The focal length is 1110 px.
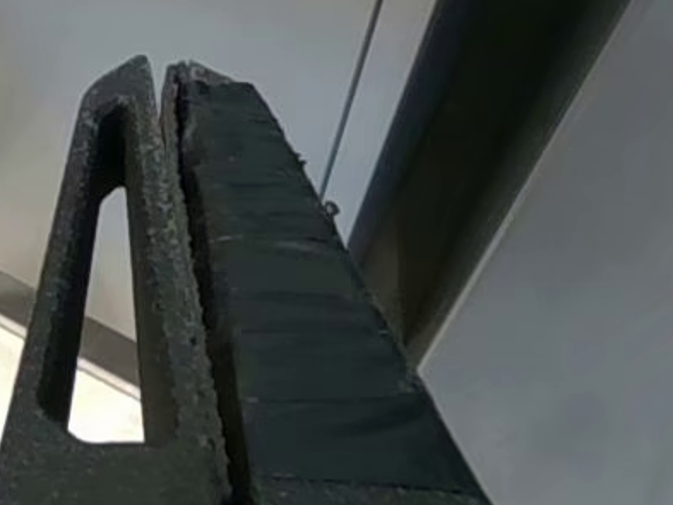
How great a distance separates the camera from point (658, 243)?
337 millimetres

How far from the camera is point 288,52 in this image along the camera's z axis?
462 millimetres

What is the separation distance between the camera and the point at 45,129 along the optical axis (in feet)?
1.93

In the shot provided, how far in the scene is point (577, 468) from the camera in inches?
18.65

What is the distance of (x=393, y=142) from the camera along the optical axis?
497mm

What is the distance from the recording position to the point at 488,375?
44.4 centimetres

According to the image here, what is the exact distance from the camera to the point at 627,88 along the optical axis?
29.2 cm

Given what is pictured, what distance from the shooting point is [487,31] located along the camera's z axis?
442mm

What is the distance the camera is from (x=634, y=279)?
1.169 ft
